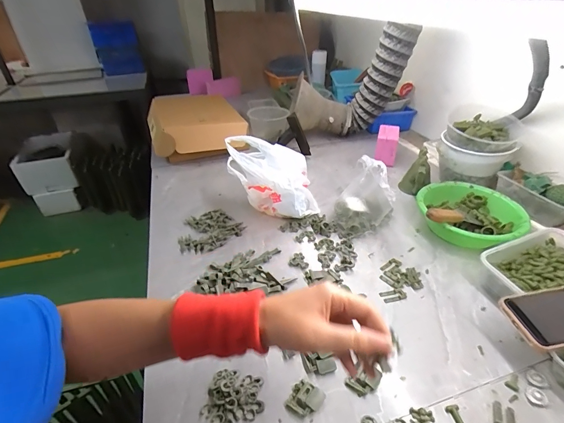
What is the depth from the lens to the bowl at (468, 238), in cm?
66.8
